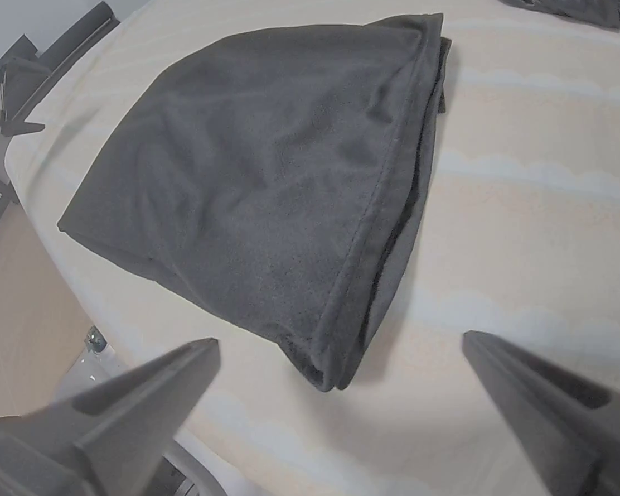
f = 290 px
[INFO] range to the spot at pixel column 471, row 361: 3.7 inches
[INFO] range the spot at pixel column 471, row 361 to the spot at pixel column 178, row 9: 33.0 inches
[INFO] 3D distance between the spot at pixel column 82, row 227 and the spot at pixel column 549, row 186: 13.4 inches
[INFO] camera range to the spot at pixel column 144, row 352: 6.3 inches
